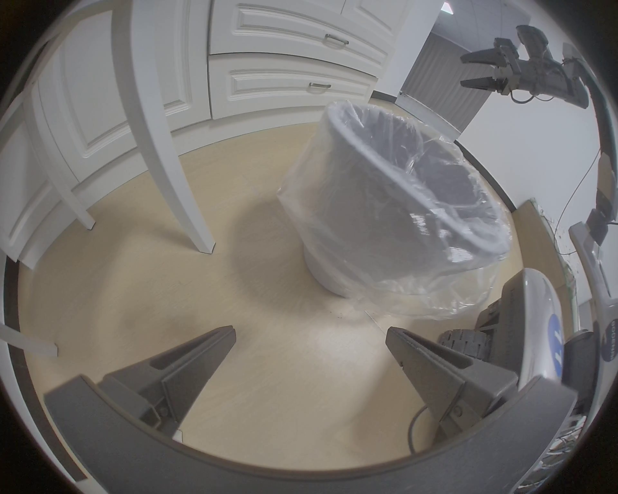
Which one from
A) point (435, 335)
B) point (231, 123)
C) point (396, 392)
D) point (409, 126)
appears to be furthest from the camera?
point (231, 123)

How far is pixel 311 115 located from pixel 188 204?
2.187 feet

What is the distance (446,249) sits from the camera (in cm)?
8.7

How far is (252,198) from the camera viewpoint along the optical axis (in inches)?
14.13

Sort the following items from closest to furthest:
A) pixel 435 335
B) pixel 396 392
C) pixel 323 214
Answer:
pixel 323 214 < pixel 396 392 < pixel 435 335

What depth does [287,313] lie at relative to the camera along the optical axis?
0.262 metres

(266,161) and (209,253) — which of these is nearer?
(209,253)

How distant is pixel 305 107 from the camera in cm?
53.4

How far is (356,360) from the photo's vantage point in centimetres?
24.5

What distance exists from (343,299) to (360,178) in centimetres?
24.2

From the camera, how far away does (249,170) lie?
1.320 ft

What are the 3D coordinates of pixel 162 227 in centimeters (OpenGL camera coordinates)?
(-30.3, 4.2, -27.6)

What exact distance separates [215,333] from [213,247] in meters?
0.236

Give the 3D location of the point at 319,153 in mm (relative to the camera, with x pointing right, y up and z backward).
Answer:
(8, 75, -121)

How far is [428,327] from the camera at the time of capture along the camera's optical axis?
299mm

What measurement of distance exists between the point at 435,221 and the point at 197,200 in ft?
1.361

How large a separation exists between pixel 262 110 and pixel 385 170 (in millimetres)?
573

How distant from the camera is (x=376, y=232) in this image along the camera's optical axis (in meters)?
0.107

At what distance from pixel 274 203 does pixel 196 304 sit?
254 millimetres

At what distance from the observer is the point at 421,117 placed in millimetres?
1698

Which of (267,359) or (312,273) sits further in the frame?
(312,273)

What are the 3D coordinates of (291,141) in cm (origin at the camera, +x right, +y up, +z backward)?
(-5.8, 36.3, -51.2)

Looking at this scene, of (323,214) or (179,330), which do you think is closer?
(323,214)
